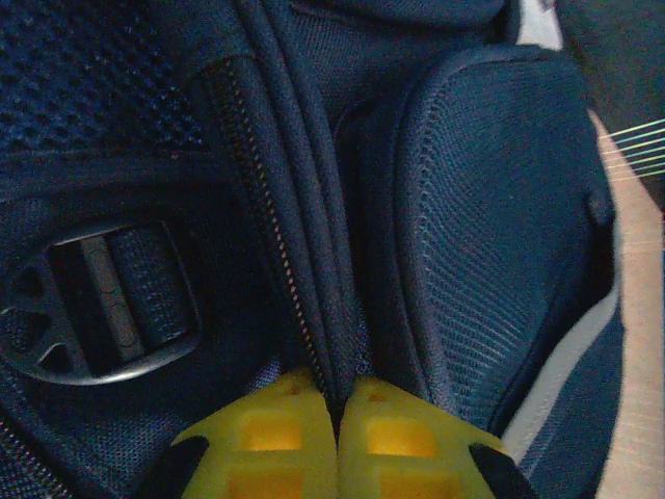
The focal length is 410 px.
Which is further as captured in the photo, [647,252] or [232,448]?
[647,252]

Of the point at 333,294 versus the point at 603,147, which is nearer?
the point at 333,294

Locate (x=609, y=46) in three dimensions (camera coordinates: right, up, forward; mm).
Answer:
(271, 198, 391)

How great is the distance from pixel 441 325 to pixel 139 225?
7.9 centimetres

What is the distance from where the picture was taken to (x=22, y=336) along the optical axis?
81 mm

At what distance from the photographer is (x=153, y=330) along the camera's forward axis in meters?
0.094

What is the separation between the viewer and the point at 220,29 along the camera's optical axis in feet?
0.233

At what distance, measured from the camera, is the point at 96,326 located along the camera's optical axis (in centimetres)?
8.7

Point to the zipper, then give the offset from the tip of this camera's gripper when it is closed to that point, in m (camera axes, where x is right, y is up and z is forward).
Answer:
[275,260], offset (-0.012, 0.032, -0.015)

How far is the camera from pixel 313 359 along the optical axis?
8.0cm

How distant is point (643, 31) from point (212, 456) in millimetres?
494

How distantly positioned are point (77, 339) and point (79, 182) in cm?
3.3

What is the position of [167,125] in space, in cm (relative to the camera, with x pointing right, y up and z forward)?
(-4.0, 3.0, 9.9)

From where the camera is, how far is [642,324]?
0.523 metres

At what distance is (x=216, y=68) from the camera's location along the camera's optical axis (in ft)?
0.234

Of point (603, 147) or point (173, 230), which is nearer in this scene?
point (173, 230)

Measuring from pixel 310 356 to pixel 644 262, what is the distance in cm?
64.5

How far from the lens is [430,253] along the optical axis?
10.6 cm
